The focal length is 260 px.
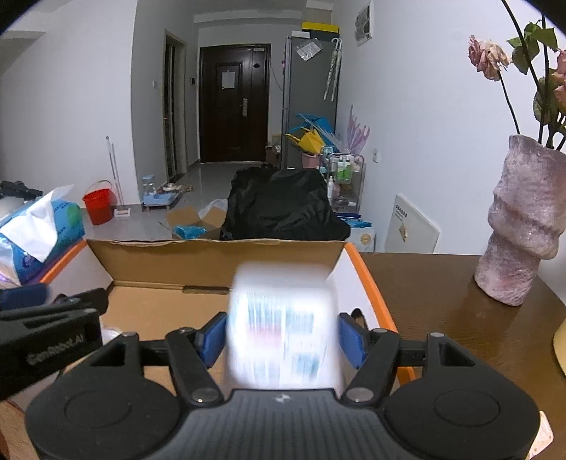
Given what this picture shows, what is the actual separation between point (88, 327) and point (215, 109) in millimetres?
4576

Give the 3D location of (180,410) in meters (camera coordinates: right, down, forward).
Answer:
(-0.023, 0.035, 0.049)

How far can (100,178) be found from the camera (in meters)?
2.147

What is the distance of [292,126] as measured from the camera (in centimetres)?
249.5

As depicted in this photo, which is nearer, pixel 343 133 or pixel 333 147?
pixel 333 147

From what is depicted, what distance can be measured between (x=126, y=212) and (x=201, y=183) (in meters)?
1.155

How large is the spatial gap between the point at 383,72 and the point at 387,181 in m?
0.717

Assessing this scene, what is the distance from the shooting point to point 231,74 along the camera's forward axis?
11.519ft

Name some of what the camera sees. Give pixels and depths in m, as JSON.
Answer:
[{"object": "wooden table", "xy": [442, 301], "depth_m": 0.308}]

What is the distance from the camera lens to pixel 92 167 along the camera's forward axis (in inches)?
81.38

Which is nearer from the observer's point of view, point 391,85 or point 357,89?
point 391,85

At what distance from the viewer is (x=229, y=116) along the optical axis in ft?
12.780

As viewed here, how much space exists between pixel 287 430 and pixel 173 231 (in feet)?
5.550

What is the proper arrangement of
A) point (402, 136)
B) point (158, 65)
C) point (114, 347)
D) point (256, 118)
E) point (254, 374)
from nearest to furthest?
point (114, 347)
point (254, 374)
point (402, 136)
point (158, 65)
point (256, 118)

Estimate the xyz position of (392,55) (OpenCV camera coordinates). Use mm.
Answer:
(623, -1153, 1093)

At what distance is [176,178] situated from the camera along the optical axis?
10.873 feet

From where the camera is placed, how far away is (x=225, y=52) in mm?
3285

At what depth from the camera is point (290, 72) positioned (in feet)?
7.212
